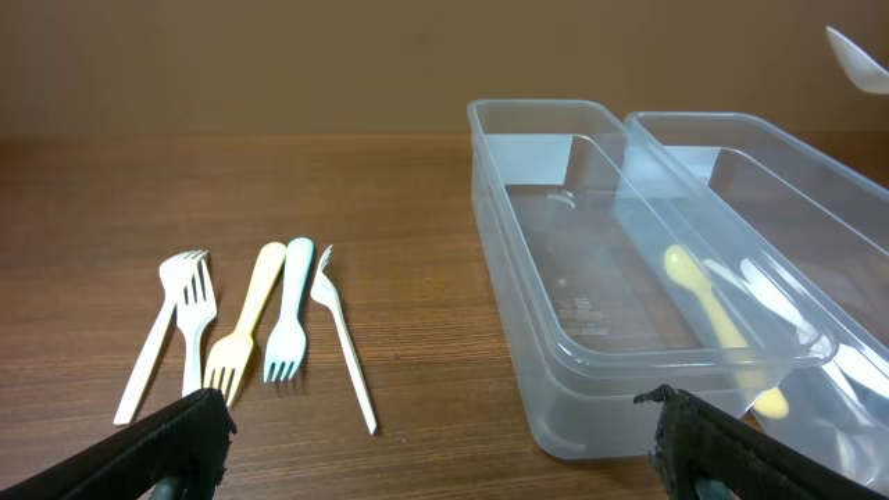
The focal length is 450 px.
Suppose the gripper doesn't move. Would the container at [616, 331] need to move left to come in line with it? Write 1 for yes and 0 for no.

1

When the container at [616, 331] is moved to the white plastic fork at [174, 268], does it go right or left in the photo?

Left

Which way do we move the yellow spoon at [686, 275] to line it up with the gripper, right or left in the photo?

Left

